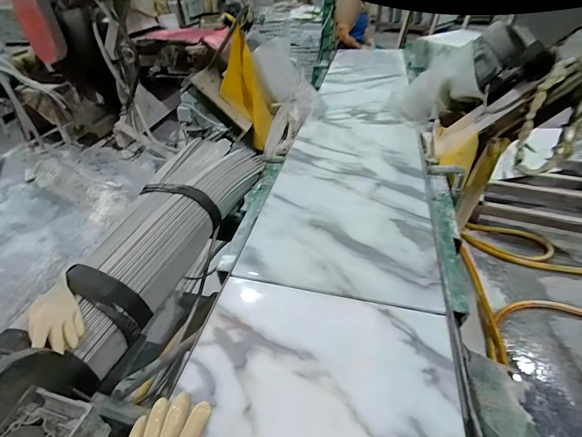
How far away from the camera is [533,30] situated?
1176 mm

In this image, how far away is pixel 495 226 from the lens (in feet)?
6.634

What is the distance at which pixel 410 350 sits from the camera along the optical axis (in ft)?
2.014

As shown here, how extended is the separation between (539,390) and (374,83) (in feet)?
5.213

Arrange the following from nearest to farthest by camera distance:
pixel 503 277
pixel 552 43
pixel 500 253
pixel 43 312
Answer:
1. pixel 43 312
2. pixel 552 43
3. pixel 503 277
4. pixel 500 253

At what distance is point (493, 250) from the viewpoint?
1926mm

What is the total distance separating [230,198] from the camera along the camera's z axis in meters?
1.117

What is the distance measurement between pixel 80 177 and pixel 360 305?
2400 mm

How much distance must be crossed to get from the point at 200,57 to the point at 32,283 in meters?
1.888

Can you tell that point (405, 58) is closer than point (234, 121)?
No

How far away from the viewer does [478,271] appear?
172.4 centimetres

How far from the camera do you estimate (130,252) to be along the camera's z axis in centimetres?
88.4

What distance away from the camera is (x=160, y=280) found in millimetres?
886

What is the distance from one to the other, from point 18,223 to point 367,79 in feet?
7.617

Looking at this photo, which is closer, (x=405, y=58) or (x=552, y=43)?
(x=552, y=43)

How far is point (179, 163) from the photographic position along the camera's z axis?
1176mm

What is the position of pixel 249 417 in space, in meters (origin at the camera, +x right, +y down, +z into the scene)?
(-0.067, 0.314, 0.516)

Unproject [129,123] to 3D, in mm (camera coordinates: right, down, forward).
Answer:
(-1301, -764, 2540)

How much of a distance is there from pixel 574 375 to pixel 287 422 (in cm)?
143.3

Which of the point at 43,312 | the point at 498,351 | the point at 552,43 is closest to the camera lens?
the point at 43,312

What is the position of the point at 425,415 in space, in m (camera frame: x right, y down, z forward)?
(0.217, 0.319, 0.548)

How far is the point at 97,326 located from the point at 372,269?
653 millimetres
